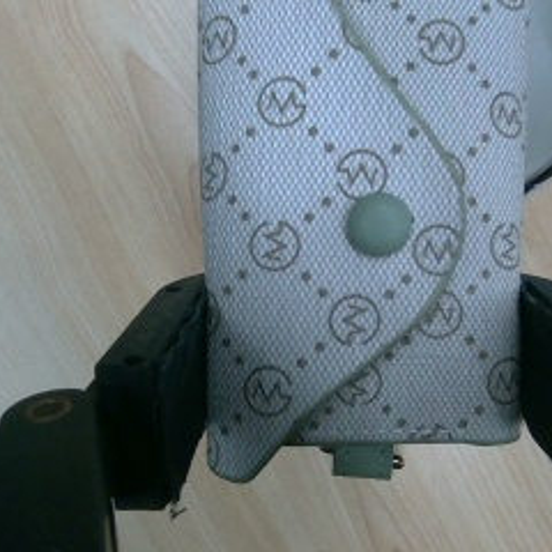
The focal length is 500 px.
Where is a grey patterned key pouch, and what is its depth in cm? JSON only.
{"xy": [364, 90], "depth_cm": 8.3}
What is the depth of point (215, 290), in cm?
8.6
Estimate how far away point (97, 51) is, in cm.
22.0
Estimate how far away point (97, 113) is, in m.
0.222
